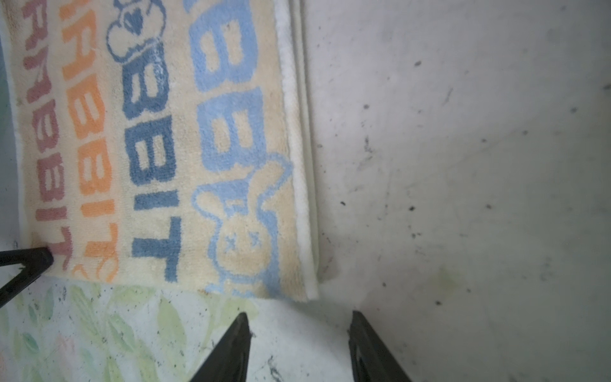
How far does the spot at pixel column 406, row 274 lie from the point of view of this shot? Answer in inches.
3.5 inches
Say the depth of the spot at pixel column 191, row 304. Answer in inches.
5.2 inches
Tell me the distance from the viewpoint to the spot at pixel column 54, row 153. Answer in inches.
7.0 inches
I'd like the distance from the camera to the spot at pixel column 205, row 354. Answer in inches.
5.2 inches
